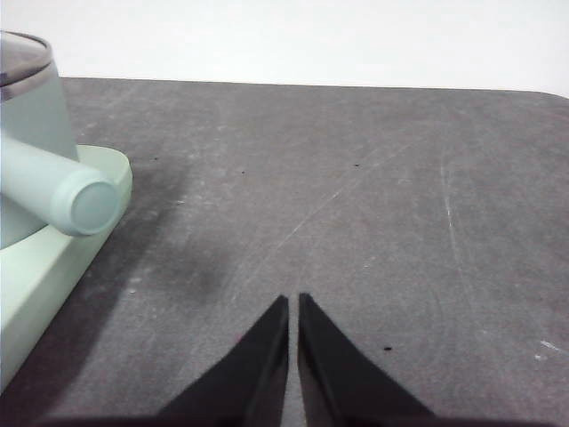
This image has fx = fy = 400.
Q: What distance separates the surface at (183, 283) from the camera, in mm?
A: 289 millimetres.
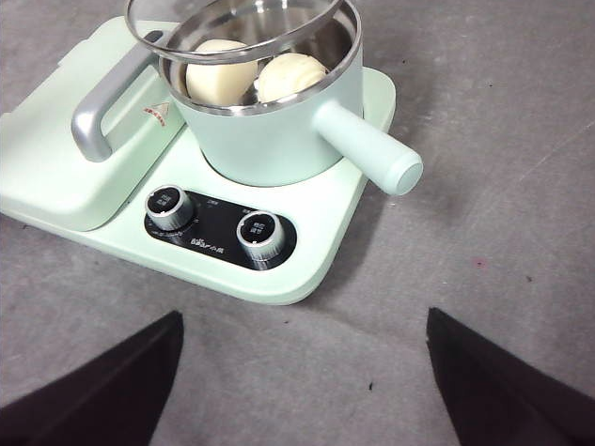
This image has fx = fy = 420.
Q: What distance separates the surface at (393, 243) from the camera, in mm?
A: 366 millimetres.
